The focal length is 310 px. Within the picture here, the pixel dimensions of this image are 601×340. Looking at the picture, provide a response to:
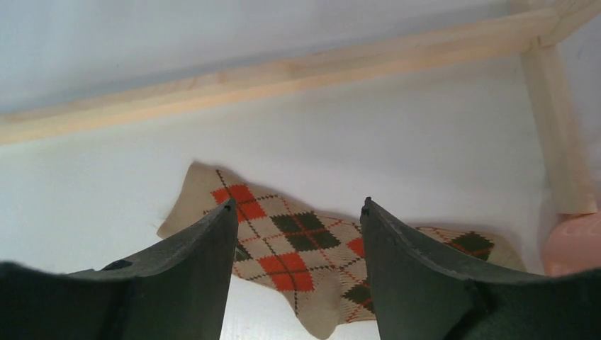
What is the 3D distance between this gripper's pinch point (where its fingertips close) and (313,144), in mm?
120

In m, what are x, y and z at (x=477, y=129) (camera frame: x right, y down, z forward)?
(0.145, -0.034, 0.250)

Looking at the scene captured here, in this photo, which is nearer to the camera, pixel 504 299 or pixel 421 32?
pixel 504 299

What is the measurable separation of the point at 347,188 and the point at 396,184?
0.133 feet

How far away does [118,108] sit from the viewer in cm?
28.1

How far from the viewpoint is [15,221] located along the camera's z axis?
283 millimetres

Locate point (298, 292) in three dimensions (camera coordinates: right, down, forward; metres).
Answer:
(-0.003, 0.100, 0.250)

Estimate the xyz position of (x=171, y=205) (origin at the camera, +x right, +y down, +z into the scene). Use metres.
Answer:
(-0.116, 0.030, 0.269)

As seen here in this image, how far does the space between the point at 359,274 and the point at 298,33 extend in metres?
0.214

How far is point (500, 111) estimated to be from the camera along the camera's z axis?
24.9cm

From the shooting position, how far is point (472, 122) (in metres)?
0.251

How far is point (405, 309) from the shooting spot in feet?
0.279

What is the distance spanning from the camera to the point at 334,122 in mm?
262

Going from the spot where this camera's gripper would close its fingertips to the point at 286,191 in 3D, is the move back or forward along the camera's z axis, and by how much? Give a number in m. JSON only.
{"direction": "forward", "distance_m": 0.111}

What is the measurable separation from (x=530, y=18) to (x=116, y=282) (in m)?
0.303

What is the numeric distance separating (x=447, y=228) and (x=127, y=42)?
33.4cm

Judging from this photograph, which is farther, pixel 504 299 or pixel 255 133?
pixel 255 133

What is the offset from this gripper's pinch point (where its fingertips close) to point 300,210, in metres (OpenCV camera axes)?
(0.000, 0.016, 0.107)

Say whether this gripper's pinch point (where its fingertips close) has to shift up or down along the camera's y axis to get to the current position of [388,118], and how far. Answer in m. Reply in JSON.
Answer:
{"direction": "up", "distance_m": 0.062}

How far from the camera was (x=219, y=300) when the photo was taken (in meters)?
0.111

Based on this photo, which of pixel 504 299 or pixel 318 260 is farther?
pixel 318 260

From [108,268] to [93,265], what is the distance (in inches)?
9.94

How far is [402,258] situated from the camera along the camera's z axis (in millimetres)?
88

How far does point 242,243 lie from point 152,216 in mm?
87

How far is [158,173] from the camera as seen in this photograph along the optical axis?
0.894 ft
